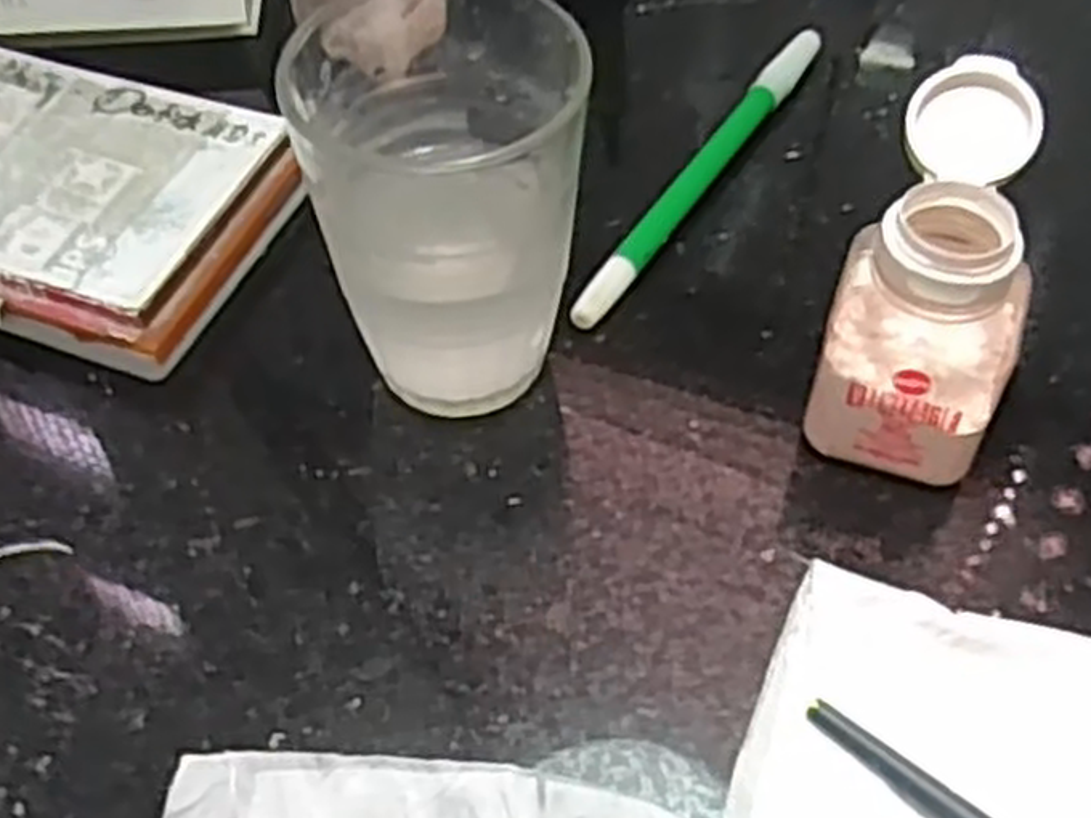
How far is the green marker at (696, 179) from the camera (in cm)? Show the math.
Edges: (819, 30), (573, 327)
Actual size across the line of sight: about 11.6 cm
Size in the image = sqrt((819 - 573)^2 + (327 - 30)^2) = 386 px
Focal length: about 1230 px
Depth = focal length * actual size / size in the image = 1230 * 11.6 / 386 = 37.0 cm
